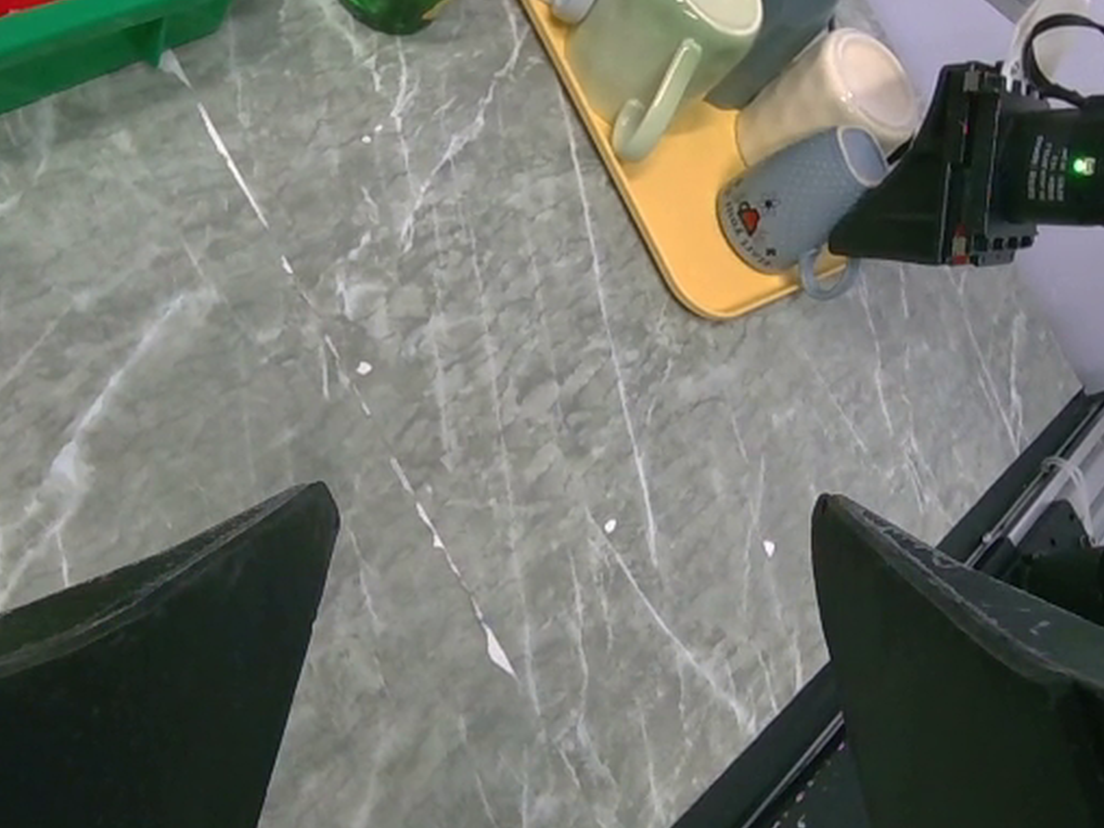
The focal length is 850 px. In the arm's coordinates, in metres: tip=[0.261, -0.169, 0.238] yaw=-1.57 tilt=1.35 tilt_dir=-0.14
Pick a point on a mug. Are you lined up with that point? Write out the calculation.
Mug: at (675, 18)
Where the gripper would land if lowered vertically: (275, 655)
Error right in the picture ≈ 0.127 m
Error up in the picture ≈ 0.328 m
Picture right, in the arm's axes = (cos(yaw), sin(yaw)) = (cos(-1.57), sin(-1.57)) = (0.001, -1.000)
Picture up, in the arm's axes = (-sin(yaw), cos(yaw)) = (1.000, 0.001)
Move = error right × picture right + error up × picture up = 0.127 × (0.001, -1.000) + 0.328 × (1.000, 0.001) = (0.328, -0.127) m
New position = tip + move = (0.261, -0.169) + (0.328, -0.127) = (0.589, -0.296) m
Length of the move = √(0.328² + (-0.127)²) = 0.352 m
Lined up (within 0.02 m)? 0.352 ≥ 0.02, so no
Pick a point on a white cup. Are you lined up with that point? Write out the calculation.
White cup: at (844, 79)
Where the gripper would land if lowered vertically: (275, 655)
Error right in the picture ≈ 0.251 m
Error up in the picture ≈ 0.349 m
Picture right, in the arm's axes = (cos(yaw), sin(yaw)) = (cos(-1.57), sin(-1.57)) = (0.001, -1.000)
Picture up, in the arm's axes = (-sin(yaw), cos(yaw)) = (1.000, 0.001)
Move = error right × picture right + error up × picture up = 0.251 × (0.001, -1.000) + 0.349 × (1.000, 0.001) = (0.349, -0.251) m
New position = tip + move = (0.261, -0.169) + (0.349, -0.251) = (0.610, -0.420) m
Length of the move = √(0.349² + (-0.251)²) = 0.430 m
Lined up (within 0.02 m)? 0.430 ≥ 0.02, so no
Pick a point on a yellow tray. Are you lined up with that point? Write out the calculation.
Yellow tray: at (671, 191)
Where the gripper would land if lowered vertically: (275, 655)
Error right in the picture ≈ 0.184 m
Error up in the picture ≈ 0.293 m
Picture right, in the arm's axes = (cos(yaw), sin(yaw)) = (cos(-1.57), sin(-1.57)) = (0.001, -1.000)
Picture up, in the arm's axes = (-sin(yaw), cos(yaw)) = (1.000, 0.001)
Move = error right × picture right + error up × picture up = 0.184 × (0.001, -1.000) + 0.293 × (1.000, 0.001) = (0.293, -0.184) m
New position = tip + move = (0.261, -0.169) + (0.293, -0.184) = (0.554, -0.353) m
Length of the move = √(0.293² + (-0.184)²) = 0.346 m
Lined up (within 0.02 m)? 0.346 ≥ 0.02, so no
